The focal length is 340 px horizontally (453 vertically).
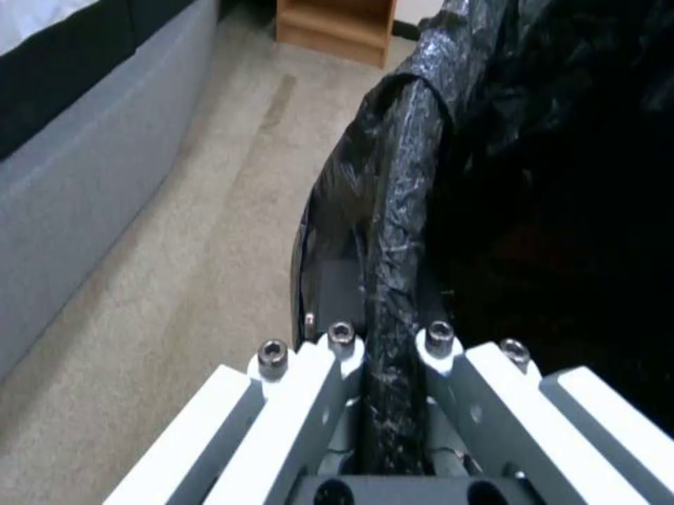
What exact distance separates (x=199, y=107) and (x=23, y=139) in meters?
0.513

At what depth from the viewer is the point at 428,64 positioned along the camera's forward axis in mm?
113

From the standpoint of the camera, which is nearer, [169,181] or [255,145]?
[169,181]

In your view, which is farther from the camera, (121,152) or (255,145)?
(255,145)

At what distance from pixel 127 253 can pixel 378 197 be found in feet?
1.958

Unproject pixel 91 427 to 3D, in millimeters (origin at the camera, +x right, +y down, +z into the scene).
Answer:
(-301, 162, 417)

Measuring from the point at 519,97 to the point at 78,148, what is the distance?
519mm

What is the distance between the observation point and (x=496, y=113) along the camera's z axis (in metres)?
0.164

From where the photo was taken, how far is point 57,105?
435 millimetres

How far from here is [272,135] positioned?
2.802 ft

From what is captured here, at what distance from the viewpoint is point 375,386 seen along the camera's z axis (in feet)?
0.282

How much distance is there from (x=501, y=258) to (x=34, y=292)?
1.749 feet

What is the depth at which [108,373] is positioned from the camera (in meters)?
0.457

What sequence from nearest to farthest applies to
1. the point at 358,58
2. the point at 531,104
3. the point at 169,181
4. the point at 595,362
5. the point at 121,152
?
the point at 531,104 → the point at 595,362 → the point at 121,152 → the point at 169,181 → the point at 358,58

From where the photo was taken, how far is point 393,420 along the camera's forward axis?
84mm

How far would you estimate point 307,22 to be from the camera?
118.1 cm

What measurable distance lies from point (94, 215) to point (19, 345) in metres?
0.156

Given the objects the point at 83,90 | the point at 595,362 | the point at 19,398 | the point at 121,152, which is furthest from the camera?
the point at 121,152

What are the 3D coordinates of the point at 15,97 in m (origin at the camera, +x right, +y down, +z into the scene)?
(-0.351, -0.126, 0.370)

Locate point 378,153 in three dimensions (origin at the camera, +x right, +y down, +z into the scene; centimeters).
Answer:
(1.4, -2.6, 12.1)

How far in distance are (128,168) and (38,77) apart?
0.181 metres

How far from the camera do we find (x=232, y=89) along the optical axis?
0.956 m

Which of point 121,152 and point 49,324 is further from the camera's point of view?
point 121,152
